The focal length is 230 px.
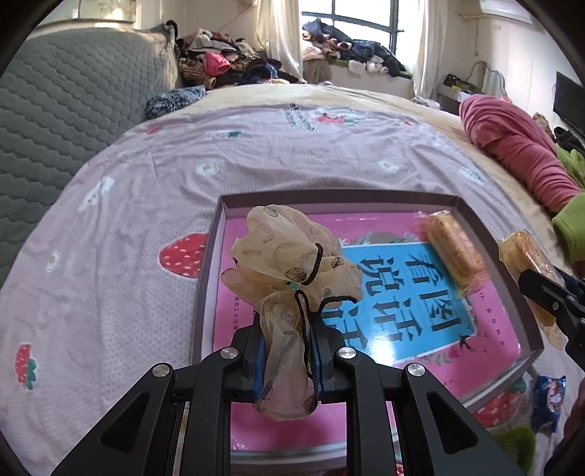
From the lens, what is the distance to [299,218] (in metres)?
0.115

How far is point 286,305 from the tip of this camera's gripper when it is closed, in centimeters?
3.7

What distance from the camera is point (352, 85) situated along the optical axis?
76.69 inches

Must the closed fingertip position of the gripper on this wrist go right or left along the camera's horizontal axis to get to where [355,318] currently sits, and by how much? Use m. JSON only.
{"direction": "right", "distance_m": 0.051}

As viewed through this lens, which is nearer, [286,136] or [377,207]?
[377,207]

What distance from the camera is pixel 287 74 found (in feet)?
4.847

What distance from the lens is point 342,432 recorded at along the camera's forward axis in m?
0.106

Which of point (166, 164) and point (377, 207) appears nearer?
point (377, 207)

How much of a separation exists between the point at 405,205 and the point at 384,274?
10.4 centimetres

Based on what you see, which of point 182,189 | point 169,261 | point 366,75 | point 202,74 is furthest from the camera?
point 366,75

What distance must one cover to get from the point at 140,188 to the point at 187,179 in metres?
0.081

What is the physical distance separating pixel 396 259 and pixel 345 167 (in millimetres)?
162

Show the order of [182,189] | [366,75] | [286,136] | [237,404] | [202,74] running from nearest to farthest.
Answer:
[237,404] < [182,189] < [286,136] < [202,74] < [366,75]

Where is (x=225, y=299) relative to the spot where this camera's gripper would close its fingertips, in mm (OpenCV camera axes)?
(-50, 3, 40)

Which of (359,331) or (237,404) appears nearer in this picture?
(237,404)

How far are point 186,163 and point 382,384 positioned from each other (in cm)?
36.0

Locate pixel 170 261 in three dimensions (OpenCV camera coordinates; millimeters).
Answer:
(-112, 10, 194)

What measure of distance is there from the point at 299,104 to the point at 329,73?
1980mm

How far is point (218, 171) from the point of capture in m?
0.287

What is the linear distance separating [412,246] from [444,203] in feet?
0.317

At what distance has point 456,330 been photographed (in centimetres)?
14.8

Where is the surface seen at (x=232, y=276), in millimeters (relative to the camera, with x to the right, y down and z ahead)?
(-27, 12, 105)

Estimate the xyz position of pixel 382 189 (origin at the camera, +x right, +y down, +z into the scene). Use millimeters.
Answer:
(105, -68, 231)

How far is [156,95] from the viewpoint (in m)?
0.726

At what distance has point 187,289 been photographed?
17.8cm

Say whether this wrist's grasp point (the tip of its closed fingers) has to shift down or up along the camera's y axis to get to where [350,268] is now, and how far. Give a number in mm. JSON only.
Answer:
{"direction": "up", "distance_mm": 26}

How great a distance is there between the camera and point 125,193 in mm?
266
